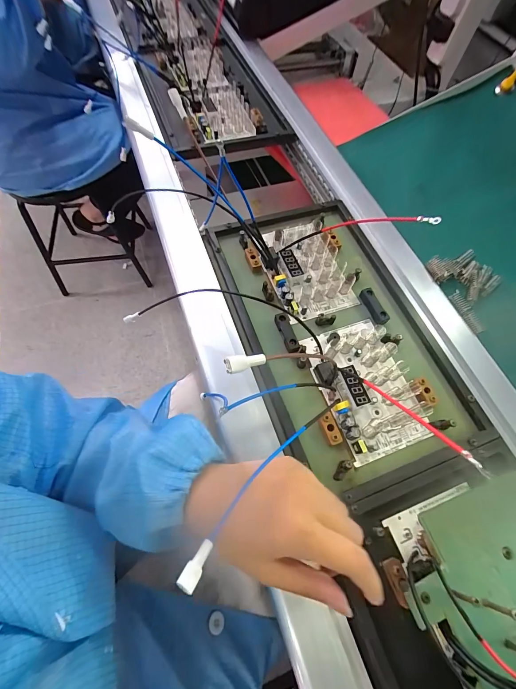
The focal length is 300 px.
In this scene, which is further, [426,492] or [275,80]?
[275,80]

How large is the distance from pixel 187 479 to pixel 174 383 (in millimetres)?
349

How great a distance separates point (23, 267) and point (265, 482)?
149.5 cm

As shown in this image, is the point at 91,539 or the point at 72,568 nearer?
the point at 72,568

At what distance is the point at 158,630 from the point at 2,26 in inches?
37.34

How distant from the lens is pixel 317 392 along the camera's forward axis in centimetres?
30.8

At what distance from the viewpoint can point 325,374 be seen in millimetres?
303

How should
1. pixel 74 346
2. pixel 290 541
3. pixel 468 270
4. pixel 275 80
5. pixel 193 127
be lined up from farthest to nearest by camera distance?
pixel 74 346
pixel 275 80
pixel 193 127
pixel 468 270
pixel 290 541

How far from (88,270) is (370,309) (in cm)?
120.2

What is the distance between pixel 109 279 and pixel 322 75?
3.235 feet

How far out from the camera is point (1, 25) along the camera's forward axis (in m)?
0.530

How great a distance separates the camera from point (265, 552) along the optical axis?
194 millimetres

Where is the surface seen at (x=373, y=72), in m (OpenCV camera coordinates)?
(0.278, -0.658, 0.730)

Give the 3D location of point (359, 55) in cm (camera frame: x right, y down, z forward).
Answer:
(24.9, -71.0, 74.3)

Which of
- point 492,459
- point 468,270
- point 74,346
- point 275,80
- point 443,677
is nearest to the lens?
point 443,677

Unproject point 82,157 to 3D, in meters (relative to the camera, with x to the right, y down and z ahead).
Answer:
(-0.431, -0.459, 0.742)

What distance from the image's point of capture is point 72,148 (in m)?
0.725

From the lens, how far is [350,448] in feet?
0.939

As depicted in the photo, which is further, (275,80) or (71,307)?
(71,307)

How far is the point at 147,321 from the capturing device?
118.4cm

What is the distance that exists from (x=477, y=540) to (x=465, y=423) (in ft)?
0.359

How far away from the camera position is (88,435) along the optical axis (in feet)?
0.994

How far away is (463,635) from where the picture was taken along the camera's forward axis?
0.198 meters
